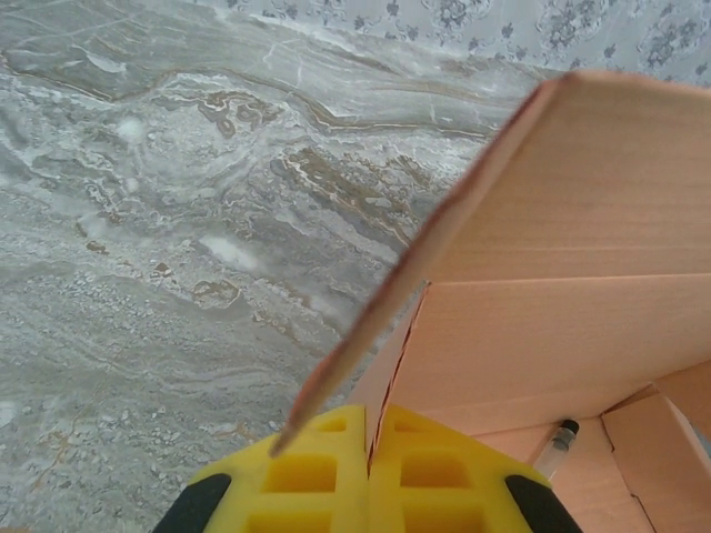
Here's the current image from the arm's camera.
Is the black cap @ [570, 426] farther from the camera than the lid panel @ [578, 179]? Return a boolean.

True

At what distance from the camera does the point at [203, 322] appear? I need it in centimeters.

About 20.6 centimeters.

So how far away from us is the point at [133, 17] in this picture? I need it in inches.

About 13.2 inches.

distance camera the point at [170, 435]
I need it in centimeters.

About 17.5 centimeters.

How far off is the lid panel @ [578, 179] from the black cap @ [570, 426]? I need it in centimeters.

About 16.3 centimeters.

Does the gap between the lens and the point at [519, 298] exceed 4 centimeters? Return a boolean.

True

